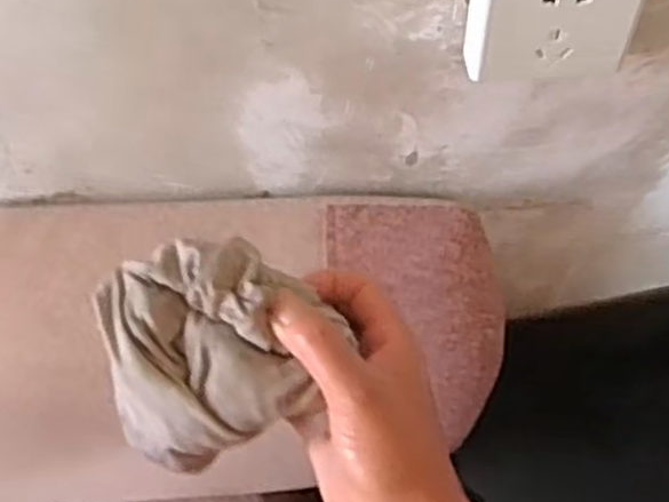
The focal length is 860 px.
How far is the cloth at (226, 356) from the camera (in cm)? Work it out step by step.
Opposite edges: (124, 437), (345, 318)
Actual span ≈ 11.7 cm
Span in the image = √((345 − 124)² + (437 − 318)²) = 251 px
Depth = focal length × actual span ÷ span in the image = 860 × 11.7 ÷ 251 = 40.1 cm
